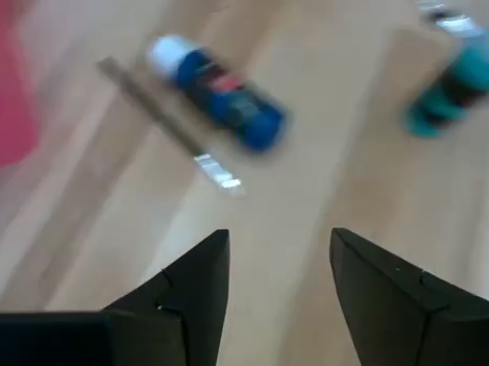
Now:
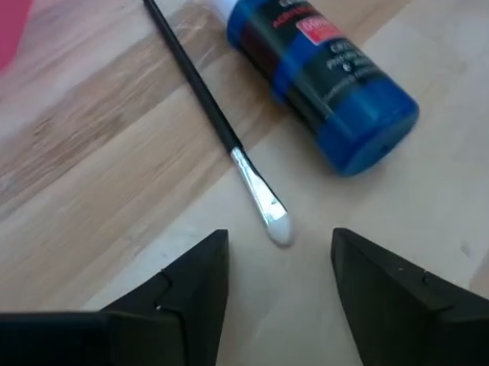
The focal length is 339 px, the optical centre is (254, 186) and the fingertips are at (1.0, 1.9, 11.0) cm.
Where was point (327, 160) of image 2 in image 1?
[252, 149]
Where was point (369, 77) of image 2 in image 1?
[263, 107]
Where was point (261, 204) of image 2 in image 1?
[223, 183]
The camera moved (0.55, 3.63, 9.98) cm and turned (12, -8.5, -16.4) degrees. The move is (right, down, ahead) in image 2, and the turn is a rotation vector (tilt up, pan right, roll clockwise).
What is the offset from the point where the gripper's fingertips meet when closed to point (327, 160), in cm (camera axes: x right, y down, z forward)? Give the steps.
In image 1: (252, 149)
Lens distortion: small
Corrected for the turn = (252, 149) rotated by (-12, 8.5, 16.4) degrees = (303, 228)
Shift in y = 228 - 160 = 68 px
Pixels from centre = 228 - 186 = 42 px
Depth = (focal length · move down - pixels from centre · move ahead) / shift = (339 · 3.63 - 42 · 9.98) / 68 = (1230.57 - 419.16) / 68 = 811.41 / 68 = 11.9 cm
Right of the camera = (x - centre x) · depth / focal length = (327 - 254) · 11.9 / 339 = 2.6 cm
Down from the camera = (y - centre y) · depth / focal length = (160 - 186) · 11.9 / 339 = -0.9 cm
From the fingertips = (right, down, depth) - fingertips = (2.6, -0.9, 11.9) - (1.0, 1.9, 11.0) = (1.6, -2.8, 0.9) cm
Would closing now pinch that exact spot? no
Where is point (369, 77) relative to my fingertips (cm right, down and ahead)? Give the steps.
In image 1: (263, 107)
Lens distortion: small
Corrected for the turn = (263, 107) rotated by (-12, 8.5, 16.4) degrees = (324, 191)
Shift in y = 191 - 77 = 114 px
Pixels from centre = 191 - 186 = 5 px
Depth = (focal length · move down - pixels from centre · move ahead) / shift = (339 · 3.63 - 5 · 9.98) / 114 = (1230.57 - 49.9) / 114 = 1180.67 / 114 = 10.4 cm
Right of the camera = (x - centre x) · depth / focal length = (369 - 254) · 10.4 / 339 = 3.5 cm
Down from the camera = (y - centre y) · depth / focal length = (77 - 186) · 10.4 / 339 = -3.3 cm
From the fingertips = (right, down, depth) - fingertips = (3.5, -3.3, 10.4) - (1.0, 1.9, 11.0) = (2.5, -5.2, -0.6) cm
Would closing now pinch that exact spot? no
